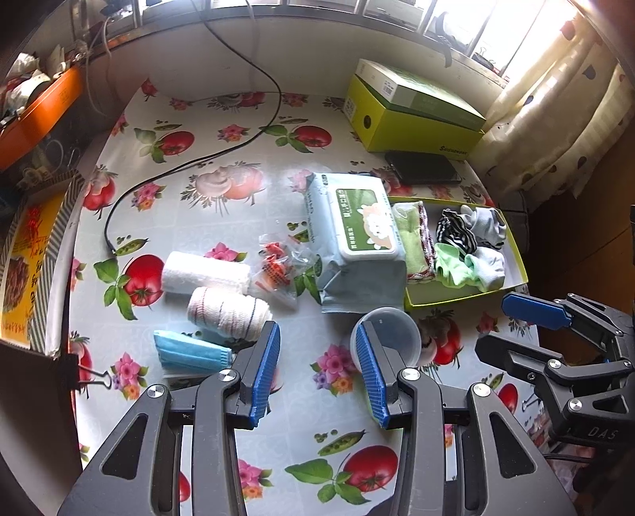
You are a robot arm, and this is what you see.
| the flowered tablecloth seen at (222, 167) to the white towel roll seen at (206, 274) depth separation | 9 centimetres |
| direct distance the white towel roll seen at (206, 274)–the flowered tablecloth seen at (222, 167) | 18 centimetres |
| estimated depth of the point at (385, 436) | 22 centimetres |
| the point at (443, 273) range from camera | 27 centimetres |
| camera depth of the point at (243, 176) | 33 centimetres |
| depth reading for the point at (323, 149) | 38 centimetres |
